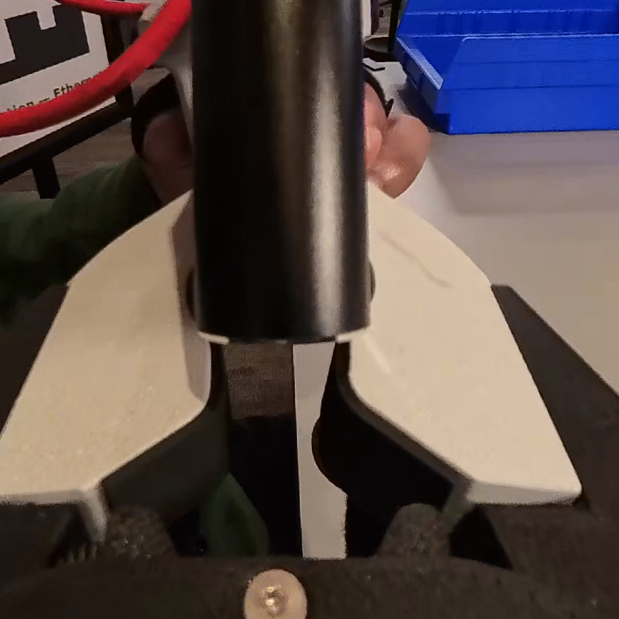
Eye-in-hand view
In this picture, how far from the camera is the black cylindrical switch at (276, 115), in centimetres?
roughly 7.1 centimetres
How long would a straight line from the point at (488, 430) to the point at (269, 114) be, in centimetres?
roughly 5.0 centimetres
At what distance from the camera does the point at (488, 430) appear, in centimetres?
roughly 7.4 centimetres
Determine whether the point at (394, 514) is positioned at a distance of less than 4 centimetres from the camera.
no
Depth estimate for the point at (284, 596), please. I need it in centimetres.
roughly 5.7 centimetres
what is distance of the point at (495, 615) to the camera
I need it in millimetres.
roughly 55 millimetres
